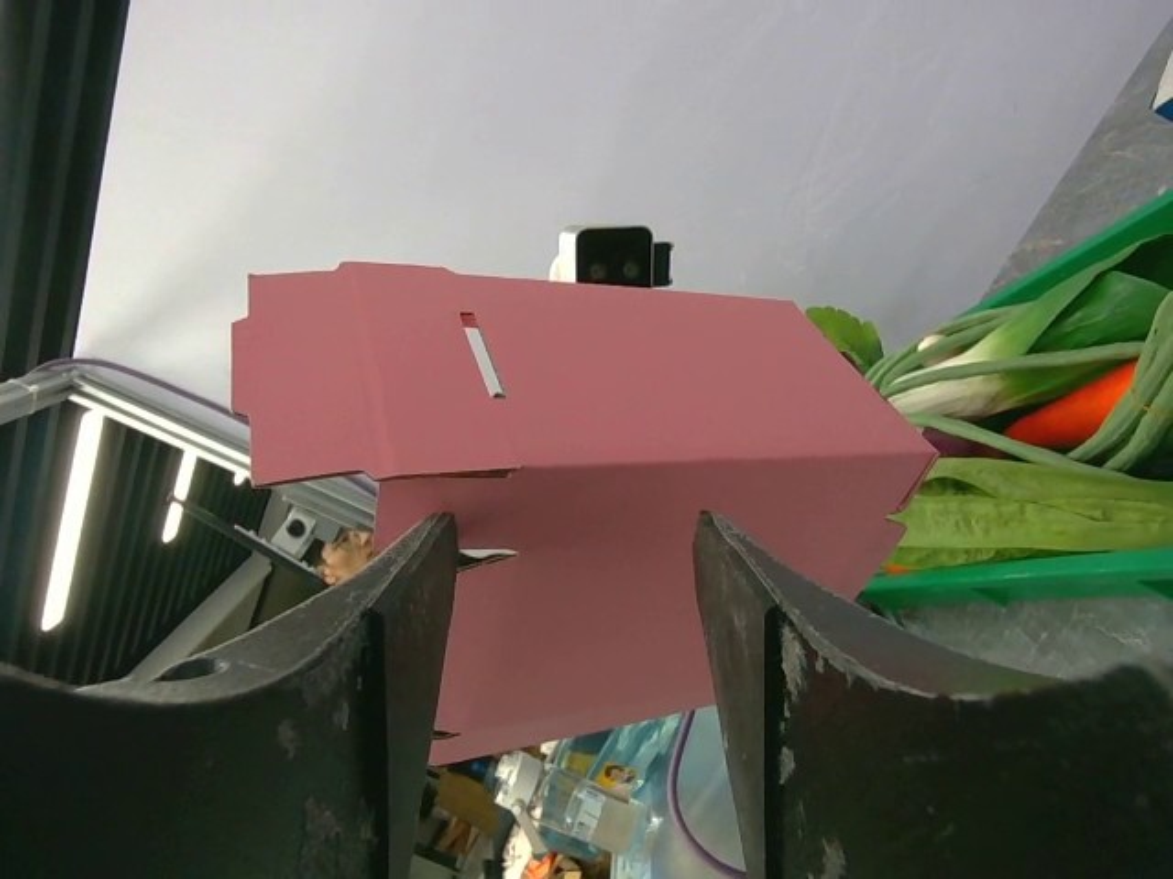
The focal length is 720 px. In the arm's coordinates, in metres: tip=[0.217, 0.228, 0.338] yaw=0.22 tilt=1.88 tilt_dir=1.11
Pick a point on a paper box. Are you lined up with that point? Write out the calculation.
Paper box: pixel (629, 411)
Going straight down, the gripper lands at: (572, 528)
Offset right in the image ≈ 0.025 m
Offset up in the image ≈ 0.026 m
Image right, in the arm's axes = (cos(yaw), sin(yaw)) = (cos(0.22), sin(0.22)) = (0.976, 0.218)
Image up, in the arm's axes = (-sin(yaw), cos(yaw)) = (-0.218, 0.976)
Move = offset right × image right + offset up × image up = 0.025 × (0.976, 0.218) + 0.026 × (-0.218, 0.976) = (0.019, 0.031) m
New position = tip + move = (0.217, 0.228) + (0.019, 0.031) = (0.236, 0.259) m
Length of the move = √(0.019² + 0.031²) = 0.036 m
Lined up (within 0.02 m)? 0.036 ≥ 0.02, so no
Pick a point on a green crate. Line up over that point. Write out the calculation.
Green crate: pixel (1142, 572)
Going straight down, the gripper lands at: (572, 528)
Offset right in the image ≈ 0.057 m
Offset up in the image ≈ 0.171 m, after correcting for the viewing angle (in raw pixels, the point is below the landing spot)
Image right, in the arm's axes = (cos(yaw), sin(yaw)) = (cos(0.22), sin(0.22)) = (0.976, 0.218)
Image up, in the arm's axes = (-sin(yaw), cos(yaw)) = (-0.218, 0.976)
Move = offset right × image right + offset up × image up = 0.057 × (0.976, 0.218) + 0.171 × (-0.218, 0.976) = (0.018, 0.179) m
New position = tip + move = (0.217, 0.228) + (0.018, 0.179) = (0.235, 0.407) m
Length of the move = √(0.018² + 0.179²) = 0.180 m
Lined up before moving (within 0.02 m)? 0.180 ≥ 0.02, so no
